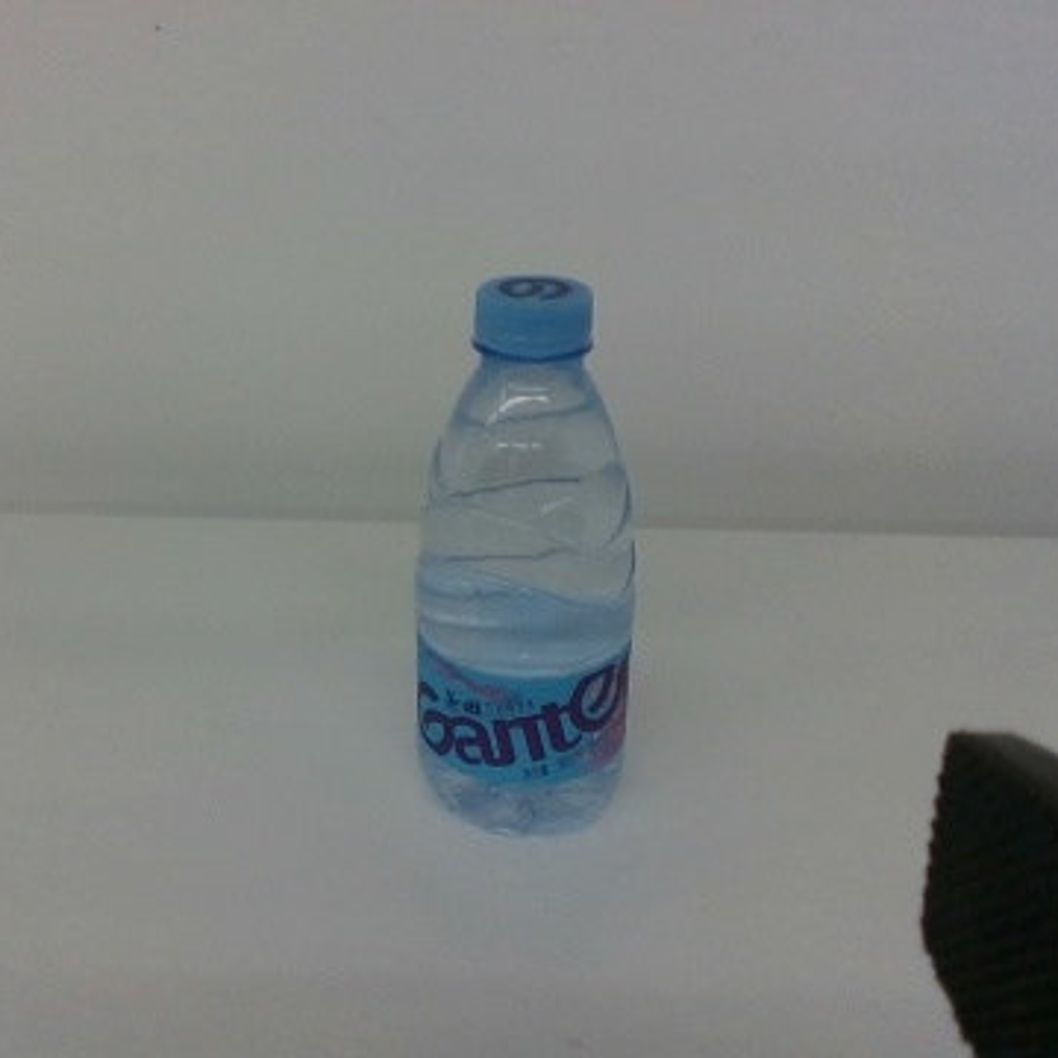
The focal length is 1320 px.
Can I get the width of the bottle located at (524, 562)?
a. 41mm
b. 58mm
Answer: b
